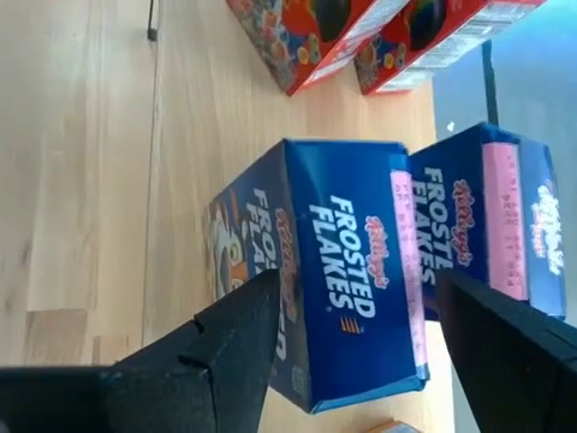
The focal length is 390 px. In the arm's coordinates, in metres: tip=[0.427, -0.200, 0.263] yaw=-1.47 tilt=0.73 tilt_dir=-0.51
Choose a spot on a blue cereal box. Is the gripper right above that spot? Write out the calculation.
Blue cereal box: at (337, 271)
Where the gripper would land: (363, 282)
Gap right in the picture: about -0.011 m
Gap up in the picture: about 0.002 m
Picture right, in the arm's axes = (cos(yaw), sin(yaw)) = (cos(-1.47), sin(-1.47)) = (0.101, -0.995)
Picture up, in the arm's axes = (-sin(yaw), cos(yaw)) = (0.995, 0.101)
Move = gap right * picture right + gap up * picture up = -0.011 * (0.101, -0.995) + 0.002 * (0.995, 0.101) = (0.001, 0.011) m
New position = tip + move = (0.427, -0.200) + (0.001, 0.011) = (0.428, -0.189) m
Distance to move = sqrt(0.001^2 + 0.011^2) = 0.011 m
Lined up (within 0.02 m)? 0.011 < 0.02, so yes
